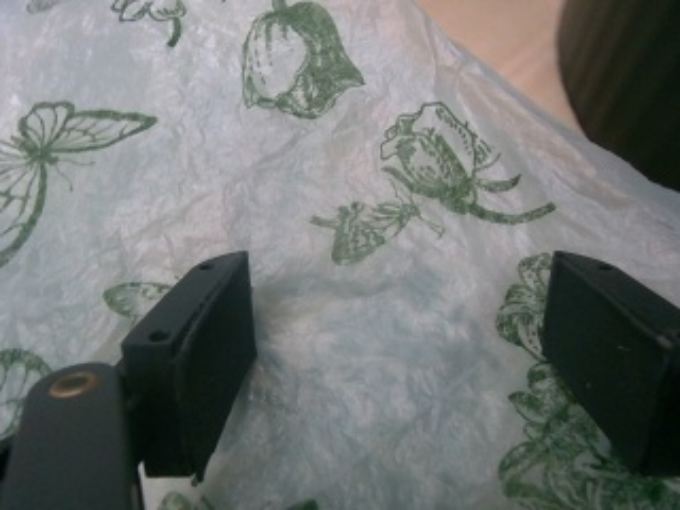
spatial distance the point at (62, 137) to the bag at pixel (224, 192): 5 cm
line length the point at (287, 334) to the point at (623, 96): 11 cm
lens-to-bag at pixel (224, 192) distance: 13 cm
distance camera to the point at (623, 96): 12 cm
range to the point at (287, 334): 10 cm
